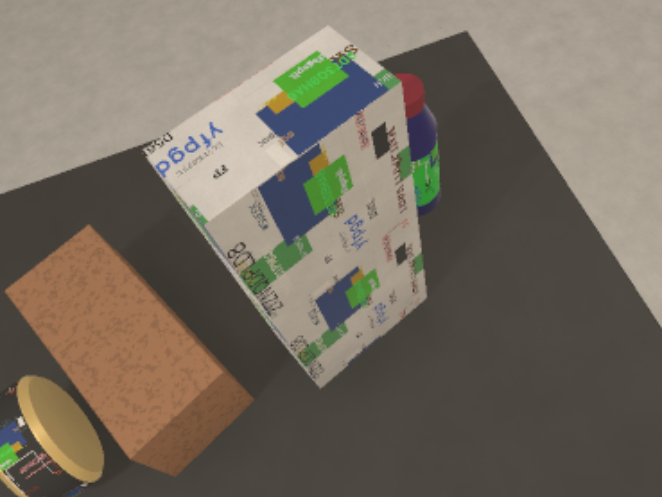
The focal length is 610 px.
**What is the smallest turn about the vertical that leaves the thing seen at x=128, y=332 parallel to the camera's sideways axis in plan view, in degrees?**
47

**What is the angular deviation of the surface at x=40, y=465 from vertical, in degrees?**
44

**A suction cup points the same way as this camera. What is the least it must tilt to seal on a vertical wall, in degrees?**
59

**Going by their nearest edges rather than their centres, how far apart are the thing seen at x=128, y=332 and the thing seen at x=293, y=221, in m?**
0.041

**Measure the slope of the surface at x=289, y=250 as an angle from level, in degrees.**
90

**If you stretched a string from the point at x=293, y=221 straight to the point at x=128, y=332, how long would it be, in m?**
0.193

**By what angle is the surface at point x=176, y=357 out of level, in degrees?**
0

